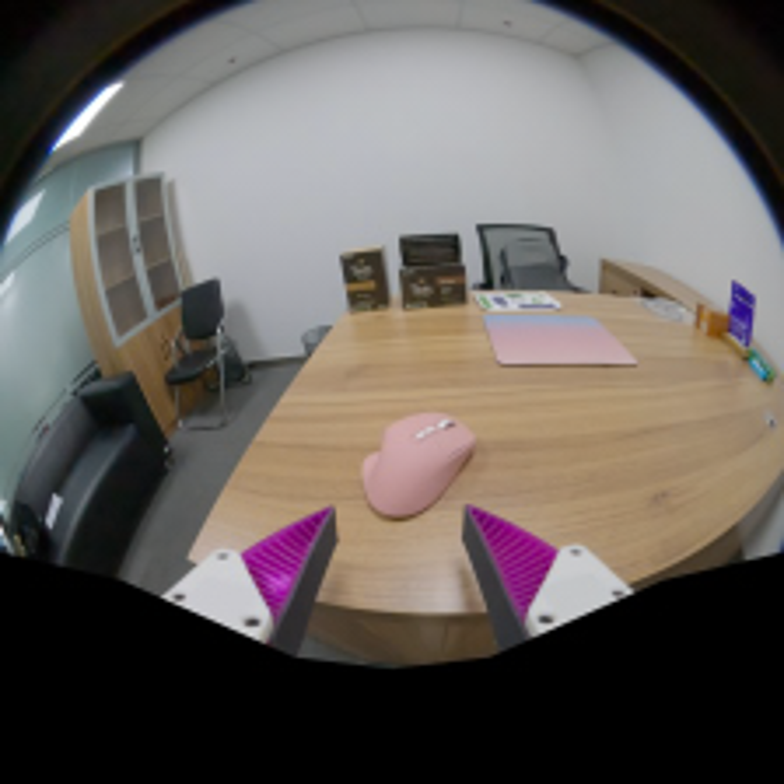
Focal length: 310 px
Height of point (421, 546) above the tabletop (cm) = 0.0
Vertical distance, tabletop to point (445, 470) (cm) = 2.1
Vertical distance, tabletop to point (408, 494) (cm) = 2.0
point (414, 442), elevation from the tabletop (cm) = 3.9
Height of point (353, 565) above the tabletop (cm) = 0.0
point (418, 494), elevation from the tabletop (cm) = 1.8
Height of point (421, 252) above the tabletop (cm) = 12.8
